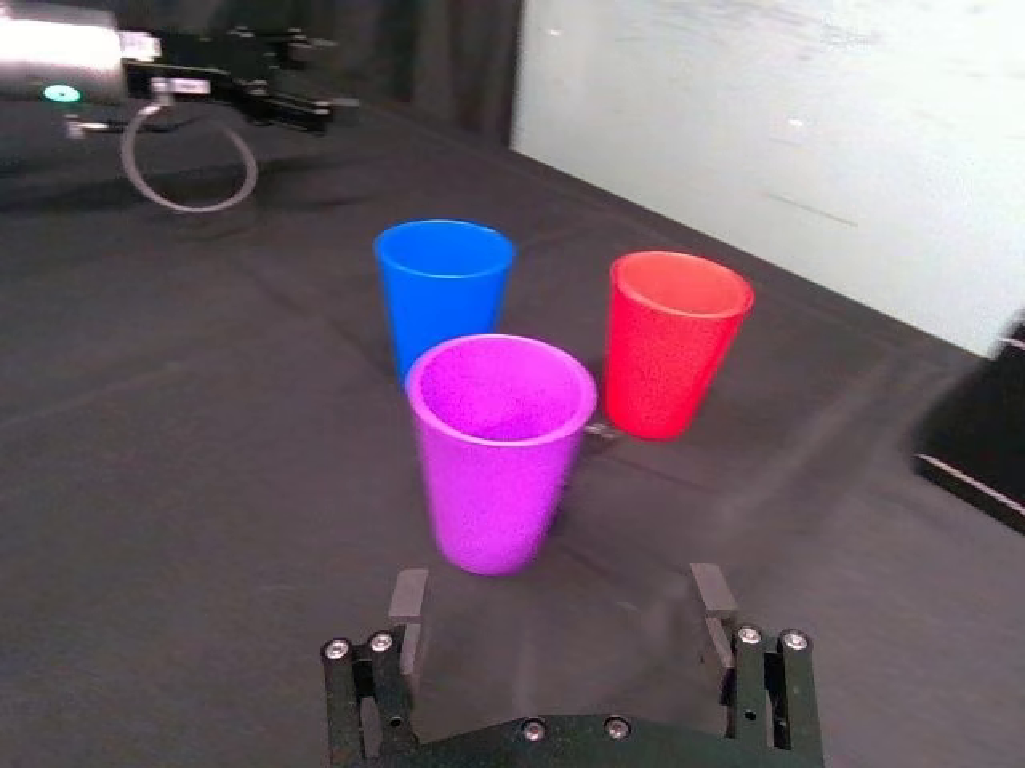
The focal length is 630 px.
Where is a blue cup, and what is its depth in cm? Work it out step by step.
Pixel: (441, 287)
Opposite edges: (385, 303), (507, 281)
Apparent size = sqrt((507 - 385)^2 + (303 - 281)^2) = 124 px
True size: about 5.9 cm
Depth = focal length * true size / apparent size = 630 * 5.9 / 124 = 30.0 cm
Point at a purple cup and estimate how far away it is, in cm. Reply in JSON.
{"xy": [498, 456], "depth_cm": 20.0}
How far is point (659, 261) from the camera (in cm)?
32.5
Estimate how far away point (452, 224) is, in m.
0.328
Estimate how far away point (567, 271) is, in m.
0.476
